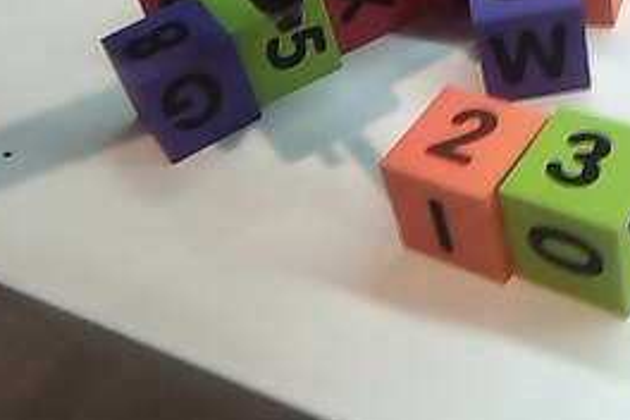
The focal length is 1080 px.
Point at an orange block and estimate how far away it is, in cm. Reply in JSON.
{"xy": [445, 170], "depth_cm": 41.4}
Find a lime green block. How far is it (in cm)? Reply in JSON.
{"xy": [588, 199], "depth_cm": 39.1}
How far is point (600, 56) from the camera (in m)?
0.53
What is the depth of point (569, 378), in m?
0.39
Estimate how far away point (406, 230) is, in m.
0.45
